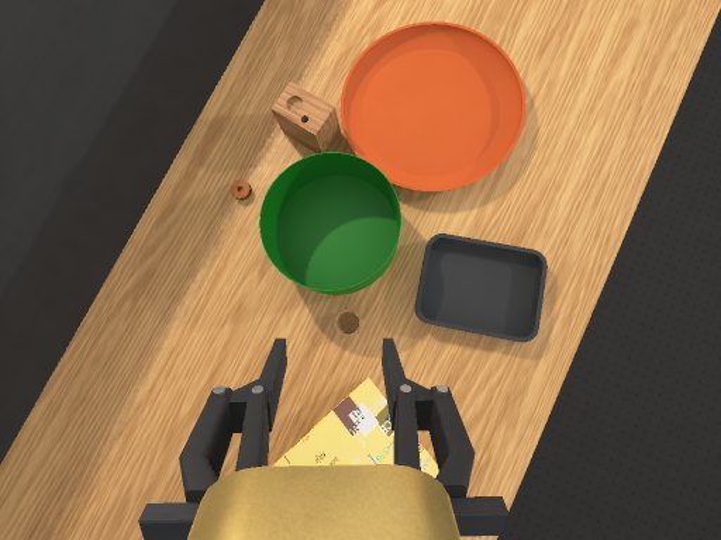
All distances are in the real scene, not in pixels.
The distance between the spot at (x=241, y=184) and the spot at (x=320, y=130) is 5 inches.
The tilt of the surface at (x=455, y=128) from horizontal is 0 deg.
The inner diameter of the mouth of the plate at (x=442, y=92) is 9 inches.
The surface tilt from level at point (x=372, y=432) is 38 deg.
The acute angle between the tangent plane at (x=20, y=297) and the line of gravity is 0 deg.
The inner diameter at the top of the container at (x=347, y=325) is 1 inch.
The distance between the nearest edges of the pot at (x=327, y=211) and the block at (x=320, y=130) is 1 inch.
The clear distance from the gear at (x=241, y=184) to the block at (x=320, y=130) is 3 inches.
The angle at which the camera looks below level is 81 deg.
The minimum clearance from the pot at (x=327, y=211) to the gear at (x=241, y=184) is 2 inches.
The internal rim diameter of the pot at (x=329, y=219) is 6 inches.
